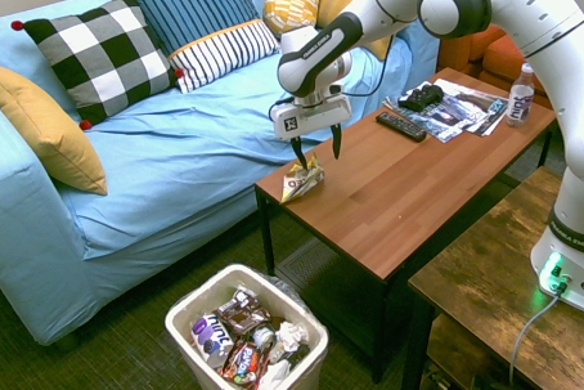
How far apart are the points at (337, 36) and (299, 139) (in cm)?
35.9
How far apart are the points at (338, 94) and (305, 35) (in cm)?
17.8
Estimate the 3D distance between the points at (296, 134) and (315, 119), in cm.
6.0
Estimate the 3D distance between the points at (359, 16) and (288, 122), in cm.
37.2
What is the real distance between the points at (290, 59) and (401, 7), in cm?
26.9
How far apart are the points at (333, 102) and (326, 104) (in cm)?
2.0
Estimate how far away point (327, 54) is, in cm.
100.3
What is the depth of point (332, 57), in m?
1.00
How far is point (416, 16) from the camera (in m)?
0.95
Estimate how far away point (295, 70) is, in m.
1.05
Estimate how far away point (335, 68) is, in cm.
110.9
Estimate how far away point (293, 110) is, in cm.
121.8
